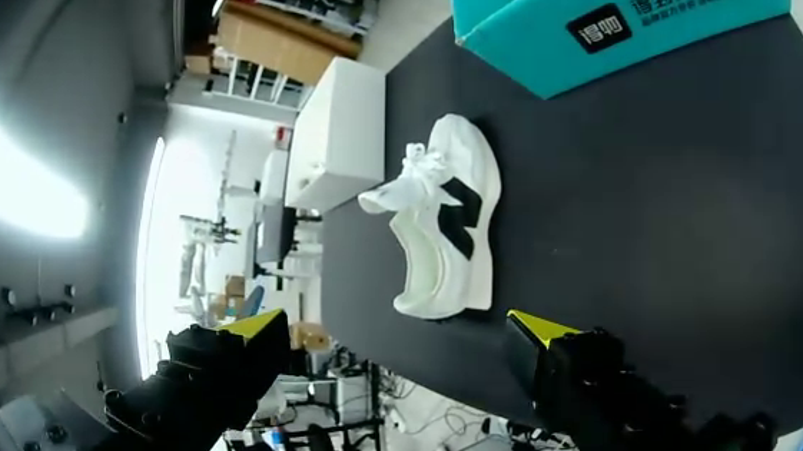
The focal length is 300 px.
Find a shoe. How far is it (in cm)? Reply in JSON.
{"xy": [445, 192], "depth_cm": 38.1}
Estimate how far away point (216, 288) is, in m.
3.68
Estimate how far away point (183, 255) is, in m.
1.43
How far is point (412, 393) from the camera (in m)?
1.60
